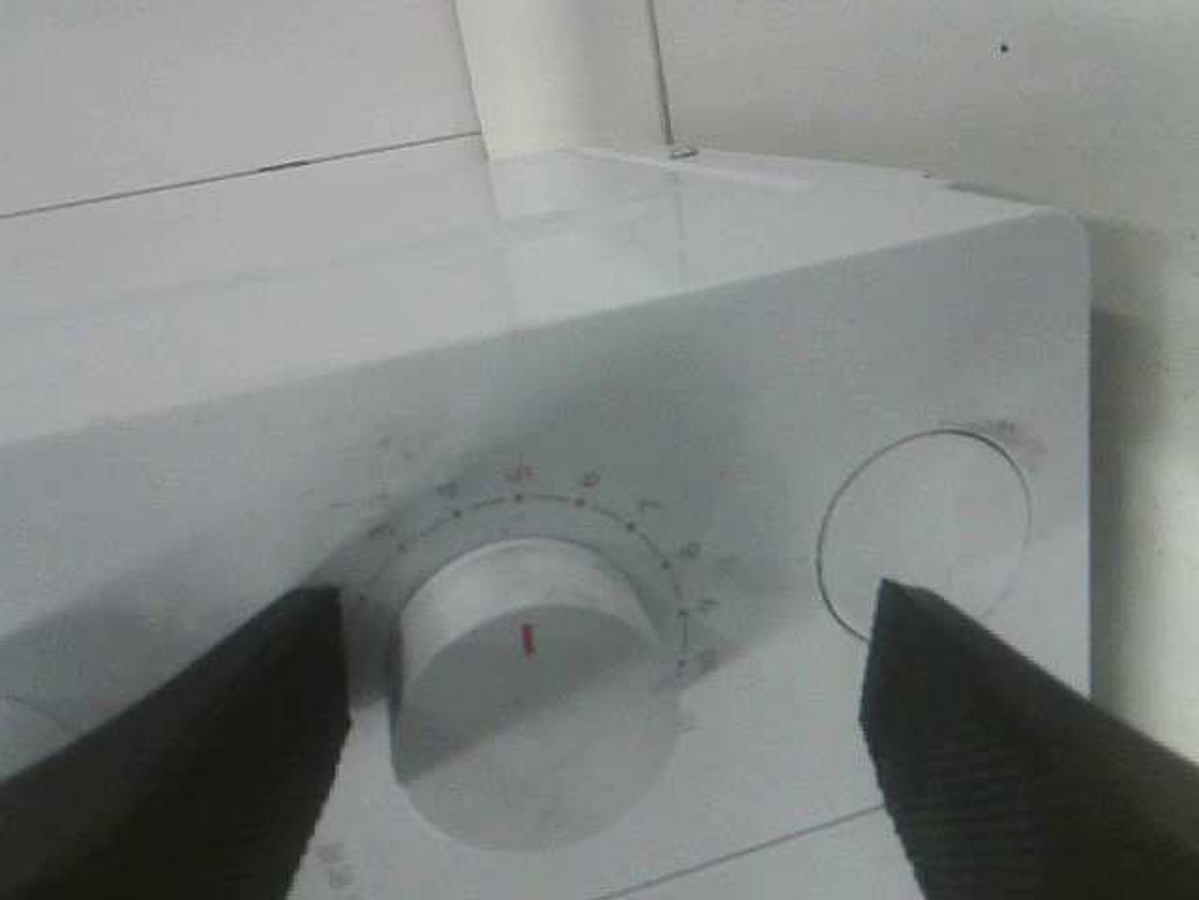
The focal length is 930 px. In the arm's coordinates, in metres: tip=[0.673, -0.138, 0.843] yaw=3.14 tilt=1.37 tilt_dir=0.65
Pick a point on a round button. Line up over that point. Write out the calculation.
Round button: pixel (538, 704)
Where the gripper would land: (601, 657)
Gap right in the picture ≈ 0.004 m
Gap up in the picture ≈ 0.002 m
Picture right, in the arm's axes = (cos(yaw), sin(yaw)) = (cos(3.14), sin(3.14)) = (-1.000, 0.002)
Picture up, in the arm's axes = (-sin(yaw), cos(yaw)) = (-0.002, -1.000)
Move = gap right × picture right + gap up × picture up = 0.004 × (-1.000, 0.002) + 0.002 × (-0.002, -1.000) = (-0.004, -0.002) m
Goal = tip + move = (0.673, -0.138) + (-0.004, -0.002) = (0.669, -0.140) m
Distance to move = √((-0.004)² + (-0.002)²) = 0.004 m
Already lined up (within 0.02 m)? 0.004 < 0.02, so yes
